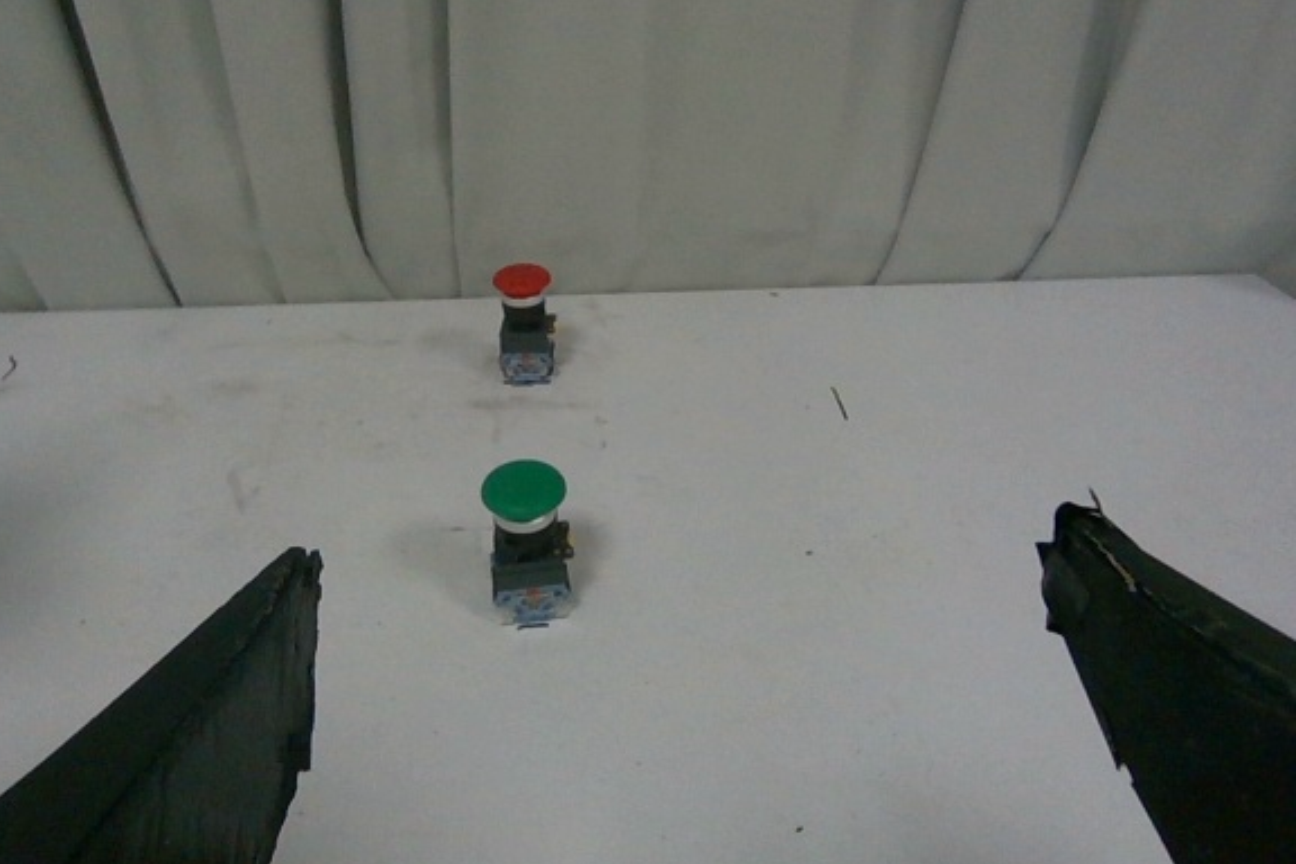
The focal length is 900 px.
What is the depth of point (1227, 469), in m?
0.511
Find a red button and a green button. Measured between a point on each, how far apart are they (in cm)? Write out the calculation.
Red button: at (518, 282), depth ~ 57.6 cm
Green button: at (523, 491), depth ~ 39.2 cm
Offset across the image ~ 10.6 cm
Depth offset = 57.6 - 39.2 = 18.4 cm
Straight-line distance = sqrt(offset across the image**2 + depth offset**2) = sqrt(10.6**2 + 18.4**2) = 21.2 cm
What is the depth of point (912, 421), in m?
0.558
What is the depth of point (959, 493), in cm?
49.9
